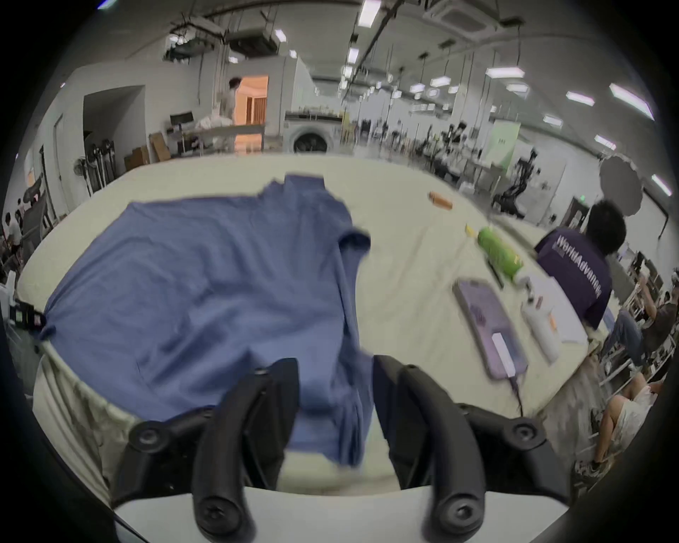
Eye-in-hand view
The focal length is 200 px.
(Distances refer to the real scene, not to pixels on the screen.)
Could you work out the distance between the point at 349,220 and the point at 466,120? About 7382 mm
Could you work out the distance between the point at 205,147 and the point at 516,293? About 7055 mm
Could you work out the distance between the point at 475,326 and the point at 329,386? About 199 mm
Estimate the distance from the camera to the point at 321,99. About 5541 mm
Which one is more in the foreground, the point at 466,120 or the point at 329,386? The point at 329,386
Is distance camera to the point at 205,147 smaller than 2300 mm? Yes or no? No
